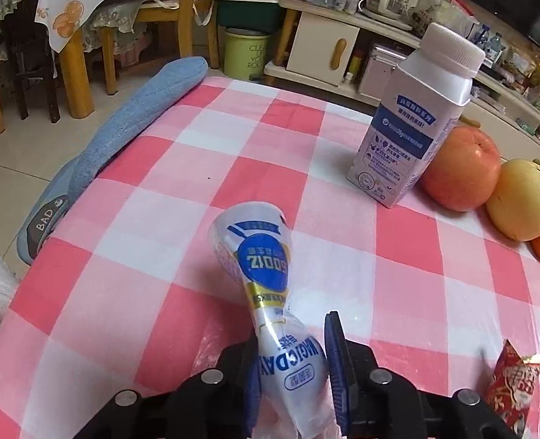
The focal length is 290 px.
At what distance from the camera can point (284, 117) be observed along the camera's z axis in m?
0.268

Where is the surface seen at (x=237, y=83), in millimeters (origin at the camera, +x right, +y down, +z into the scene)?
(-40, -158, 309)

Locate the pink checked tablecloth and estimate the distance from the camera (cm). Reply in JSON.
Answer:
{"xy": [150, 232], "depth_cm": 16.6}

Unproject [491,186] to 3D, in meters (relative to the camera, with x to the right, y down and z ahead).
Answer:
(0.180, -0.032, 0.187)

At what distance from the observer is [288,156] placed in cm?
22.9

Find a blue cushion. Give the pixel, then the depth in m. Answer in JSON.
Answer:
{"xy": [135, 114], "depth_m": 0.221}

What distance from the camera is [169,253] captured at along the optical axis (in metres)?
0.158

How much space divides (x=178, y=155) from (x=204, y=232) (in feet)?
0.257

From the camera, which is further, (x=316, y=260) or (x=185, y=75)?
(x=185, y=75)

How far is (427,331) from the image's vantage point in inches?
5.71

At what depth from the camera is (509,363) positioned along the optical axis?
11.0 cm

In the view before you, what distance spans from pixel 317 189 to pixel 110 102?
127.6cm

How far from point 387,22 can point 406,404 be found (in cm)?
130.6

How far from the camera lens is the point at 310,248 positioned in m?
0.174

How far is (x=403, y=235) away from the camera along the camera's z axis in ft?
0.629

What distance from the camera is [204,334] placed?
0.132m

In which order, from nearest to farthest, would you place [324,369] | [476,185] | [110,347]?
[324,369], [110,347], [476,185]

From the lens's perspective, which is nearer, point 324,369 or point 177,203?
point 324,369

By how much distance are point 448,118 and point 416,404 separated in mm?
156
